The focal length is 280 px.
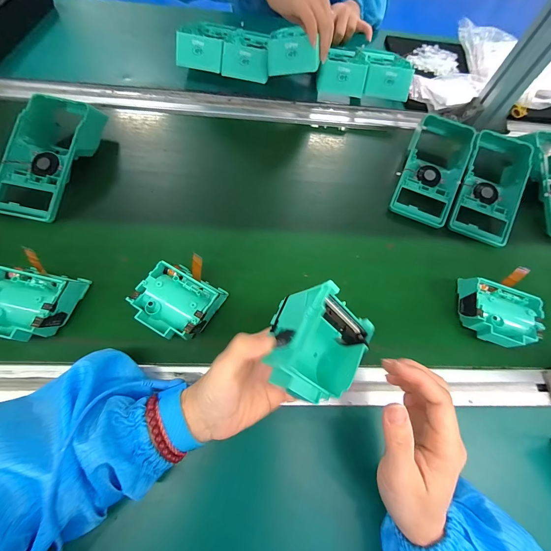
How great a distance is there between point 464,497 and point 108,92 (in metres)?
0.69

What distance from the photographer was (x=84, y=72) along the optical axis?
2.113ft

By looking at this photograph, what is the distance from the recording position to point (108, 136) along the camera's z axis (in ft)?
1.38

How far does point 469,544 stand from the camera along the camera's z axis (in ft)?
0.62

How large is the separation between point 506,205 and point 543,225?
0.08 metres

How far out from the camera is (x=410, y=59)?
0.57 meters

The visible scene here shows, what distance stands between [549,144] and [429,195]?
0.874 feet

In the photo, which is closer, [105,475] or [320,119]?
[105,475]

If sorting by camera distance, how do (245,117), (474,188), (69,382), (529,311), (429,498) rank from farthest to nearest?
(245,117) → (474,188) → (529,311) → (69,382) → (429,498)

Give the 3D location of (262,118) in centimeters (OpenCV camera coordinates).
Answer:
(-2.2, -26.7, 47.3)

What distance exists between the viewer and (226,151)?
46.4 cm

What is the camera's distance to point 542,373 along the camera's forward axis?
31.7cm

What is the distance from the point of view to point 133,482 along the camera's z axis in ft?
0.64

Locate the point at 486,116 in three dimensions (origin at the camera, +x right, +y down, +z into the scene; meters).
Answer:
(0.365, -0.274, 0.479)

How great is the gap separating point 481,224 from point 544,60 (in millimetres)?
241

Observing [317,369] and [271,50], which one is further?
[271,50]

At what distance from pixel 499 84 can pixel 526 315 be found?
0.38 meters

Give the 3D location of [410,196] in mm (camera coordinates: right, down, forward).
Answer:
(200, -118, 413)

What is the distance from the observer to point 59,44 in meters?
0.58

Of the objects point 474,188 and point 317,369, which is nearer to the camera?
point 317,369

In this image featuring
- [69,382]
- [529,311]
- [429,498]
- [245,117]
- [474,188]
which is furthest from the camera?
[245,117]

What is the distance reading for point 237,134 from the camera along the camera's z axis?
0.46 metres

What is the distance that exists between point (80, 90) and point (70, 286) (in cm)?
37.6
